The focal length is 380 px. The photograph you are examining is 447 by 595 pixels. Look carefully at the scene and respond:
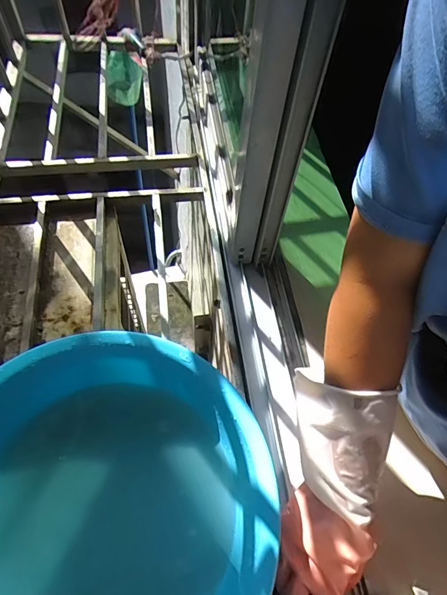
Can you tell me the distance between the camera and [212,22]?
85.3cm

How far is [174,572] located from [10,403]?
241mm

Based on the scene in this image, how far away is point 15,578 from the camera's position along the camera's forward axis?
37.2cm

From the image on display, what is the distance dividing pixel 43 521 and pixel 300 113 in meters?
0.496

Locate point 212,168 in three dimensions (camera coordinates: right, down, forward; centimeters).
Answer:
(-2.1, -23.8, 71.1)

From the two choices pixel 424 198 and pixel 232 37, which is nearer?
pixel 424 198

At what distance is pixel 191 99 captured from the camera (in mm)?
862

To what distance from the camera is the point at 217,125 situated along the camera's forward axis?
70.2cm

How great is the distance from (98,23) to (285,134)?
826 millimetres

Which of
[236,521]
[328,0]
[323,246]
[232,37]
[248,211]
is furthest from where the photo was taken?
[232,37]

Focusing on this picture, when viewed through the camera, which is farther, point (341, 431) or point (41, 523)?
point (41, 523)

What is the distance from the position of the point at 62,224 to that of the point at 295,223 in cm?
39.5

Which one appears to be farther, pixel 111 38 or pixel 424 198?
pixel 111 38

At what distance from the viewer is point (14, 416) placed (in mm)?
411

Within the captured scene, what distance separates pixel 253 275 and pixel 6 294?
38.0 cm

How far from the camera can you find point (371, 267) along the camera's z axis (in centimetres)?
29.1

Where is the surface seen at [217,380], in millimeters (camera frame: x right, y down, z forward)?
(-6, 86, 397)

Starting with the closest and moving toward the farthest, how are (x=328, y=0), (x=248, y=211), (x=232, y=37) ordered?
(x=328, y=0) → (x=248, y=211) → (x=232, y=37)

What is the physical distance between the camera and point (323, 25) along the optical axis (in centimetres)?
31.3

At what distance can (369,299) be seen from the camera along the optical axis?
0.302 meters

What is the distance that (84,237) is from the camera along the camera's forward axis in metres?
0.645

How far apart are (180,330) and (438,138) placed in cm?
179.4

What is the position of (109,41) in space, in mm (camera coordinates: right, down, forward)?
(-303, -678, 1018)
